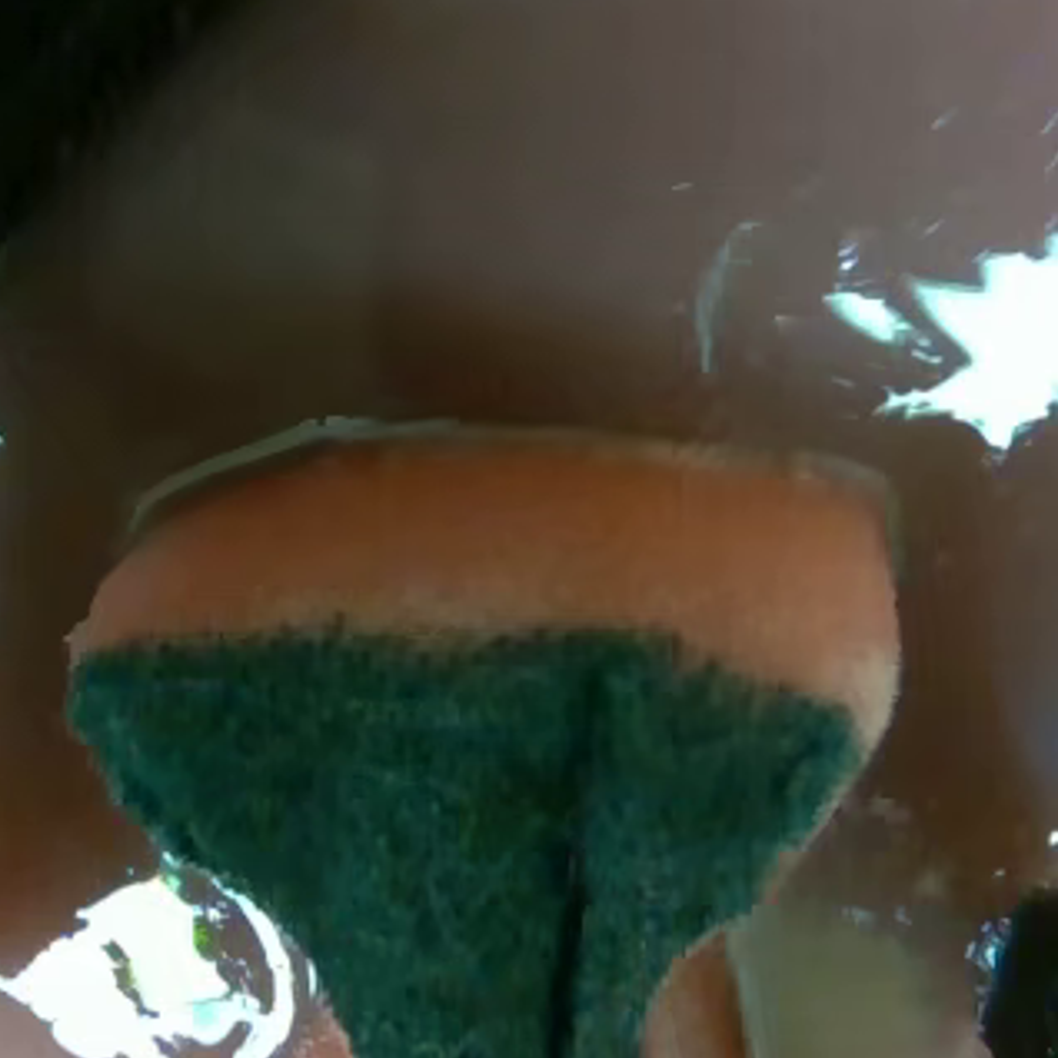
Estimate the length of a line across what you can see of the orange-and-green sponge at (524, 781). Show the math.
Actual size: about 5.3 cm
Opposite edges: (108, 781), (853, 781)
Apparent size = 853 - 108 = 745 px
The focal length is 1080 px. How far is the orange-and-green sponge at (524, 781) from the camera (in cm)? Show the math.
Depth = focal length * actual size / apparent size = 1080 * 5.3 / 745 = 7.7 cm
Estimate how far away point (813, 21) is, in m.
0.07
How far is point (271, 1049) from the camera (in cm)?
10.7
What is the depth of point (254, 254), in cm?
7.9
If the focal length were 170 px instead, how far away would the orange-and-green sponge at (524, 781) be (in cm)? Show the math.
Depth = focal length * actual size / apparent size = 170 * 5.3 / 745 = 1.2 cm
